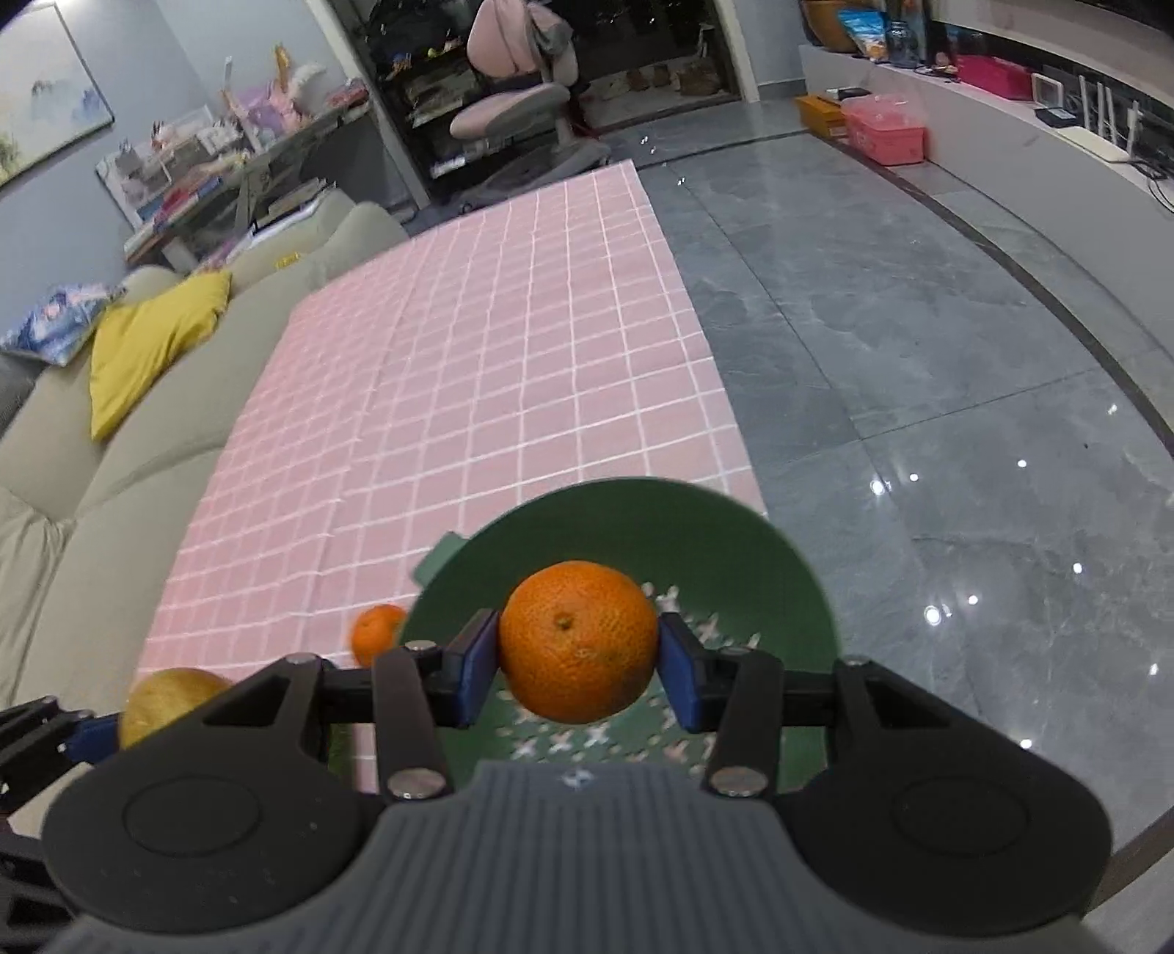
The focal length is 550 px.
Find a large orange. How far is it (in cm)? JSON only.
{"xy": [577, 630], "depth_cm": 12.3}
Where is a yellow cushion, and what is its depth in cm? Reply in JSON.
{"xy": [136, 339], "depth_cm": 101.1}
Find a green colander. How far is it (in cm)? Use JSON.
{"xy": [690, 544], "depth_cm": 26.5}
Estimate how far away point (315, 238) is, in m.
1.220
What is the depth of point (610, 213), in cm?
66.0
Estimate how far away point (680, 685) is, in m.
0.106
